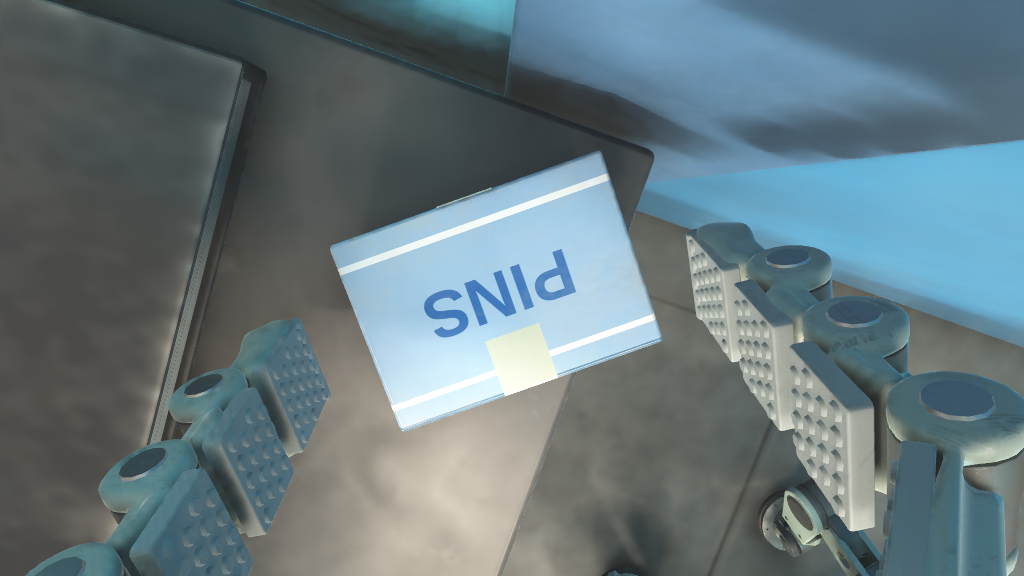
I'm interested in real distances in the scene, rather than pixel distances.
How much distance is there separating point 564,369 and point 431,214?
0.051 metres

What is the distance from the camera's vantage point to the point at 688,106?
0.152 m

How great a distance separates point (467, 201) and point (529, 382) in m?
0.047

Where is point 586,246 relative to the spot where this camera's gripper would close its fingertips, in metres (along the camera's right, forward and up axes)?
(0.021, 0.014, 0.021)

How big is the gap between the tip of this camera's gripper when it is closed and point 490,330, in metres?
0.016

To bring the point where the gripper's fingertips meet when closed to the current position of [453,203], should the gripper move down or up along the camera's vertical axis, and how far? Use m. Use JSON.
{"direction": "up", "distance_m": 0.031}

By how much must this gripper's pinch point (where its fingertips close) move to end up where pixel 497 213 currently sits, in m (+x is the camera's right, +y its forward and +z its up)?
(-0.001, 0.012, 0.029)

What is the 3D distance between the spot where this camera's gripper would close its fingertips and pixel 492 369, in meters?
0.020

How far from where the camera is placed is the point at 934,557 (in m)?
0.064

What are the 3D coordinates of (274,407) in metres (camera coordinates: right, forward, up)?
(-0.050, 0.140, -0.025)

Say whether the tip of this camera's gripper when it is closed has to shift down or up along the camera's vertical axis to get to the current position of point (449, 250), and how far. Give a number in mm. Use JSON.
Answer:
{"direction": "up", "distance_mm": 20}

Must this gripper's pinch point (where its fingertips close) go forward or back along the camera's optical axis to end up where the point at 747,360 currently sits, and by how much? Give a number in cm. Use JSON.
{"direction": "back", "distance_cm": 2.3}

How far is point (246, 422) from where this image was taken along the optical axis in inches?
4.90

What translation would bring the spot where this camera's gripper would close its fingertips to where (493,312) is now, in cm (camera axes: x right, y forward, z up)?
(-0.2, 1.5, 0.5)

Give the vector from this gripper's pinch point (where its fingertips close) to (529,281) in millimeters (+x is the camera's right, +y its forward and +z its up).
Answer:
(7, 14, 13)

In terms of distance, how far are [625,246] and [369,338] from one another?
0.219 ft

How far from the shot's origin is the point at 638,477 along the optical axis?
1.011 m

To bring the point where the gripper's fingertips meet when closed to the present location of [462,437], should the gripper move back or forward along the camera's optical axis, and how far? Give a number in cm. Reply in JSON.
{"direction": "forward", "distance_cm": 5.6}

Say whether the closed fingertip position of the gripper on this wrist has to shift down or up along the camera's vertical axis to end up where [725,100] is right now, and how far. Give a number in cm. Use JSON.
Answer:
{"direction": "up", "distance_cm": 4.9}

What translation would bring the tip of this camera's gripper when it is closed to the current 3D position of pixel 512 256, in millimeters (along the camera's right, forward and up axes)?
(3, 13, 19)
